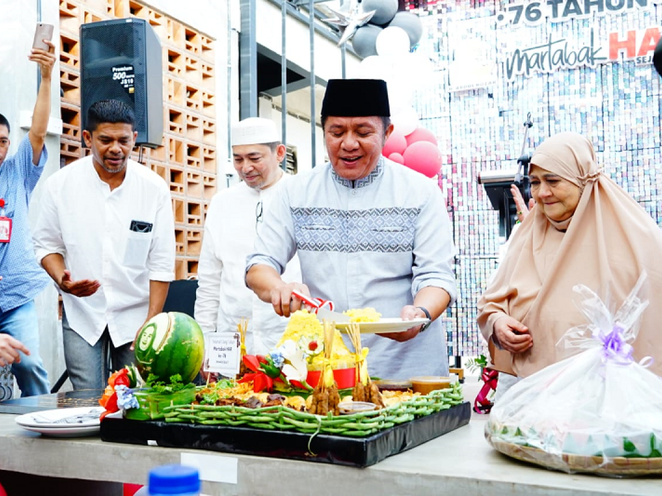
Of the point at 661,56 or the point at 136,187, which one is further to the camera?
the point at 136,187

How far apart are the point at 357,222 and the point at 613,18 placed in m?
4.59

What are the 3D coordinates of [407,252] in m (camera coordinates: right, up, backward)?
(0.24, -0.01, -2.33)

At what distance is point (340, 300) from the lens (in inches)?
91.8

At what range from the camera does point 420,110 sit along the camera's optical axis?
6.86m

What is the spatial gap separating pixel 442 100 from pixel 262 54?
3.75m

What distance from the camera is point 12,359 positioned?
77.2 inches

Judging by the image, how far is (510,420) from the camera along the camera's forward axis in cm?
137

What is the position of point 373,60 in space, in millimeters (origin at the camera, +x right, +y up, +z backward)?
(412, 1834, -7414)

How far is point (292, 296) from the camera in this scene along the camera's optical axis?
1840 mm

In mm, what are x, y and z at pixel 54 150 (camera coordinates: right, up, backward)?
(-2000, 708, -5461)

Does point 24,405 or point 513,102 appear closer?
point 24,405

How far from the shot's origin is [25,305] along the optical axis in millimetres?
3816

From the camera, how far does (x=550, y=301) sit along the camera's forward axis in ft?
7.47

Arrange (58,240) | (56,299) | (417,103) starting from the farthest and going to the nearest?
(417,103)
(56,299)
(58,240)

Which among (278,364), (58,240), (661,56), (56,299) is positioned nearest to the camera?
(278,364)

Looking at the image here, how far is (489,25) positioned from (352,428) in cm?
564

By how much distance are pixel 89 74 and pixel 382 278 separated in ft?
11.2

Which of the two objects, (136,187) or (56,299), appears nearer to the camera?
(136,187)

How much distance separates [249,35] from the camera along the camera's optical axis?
8050mm

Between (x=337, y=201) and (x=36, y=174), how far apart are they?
233cm

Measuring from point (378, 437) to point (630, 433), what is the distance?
0.41 metres

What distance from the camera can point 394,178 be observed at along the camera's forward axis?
7.98 feet
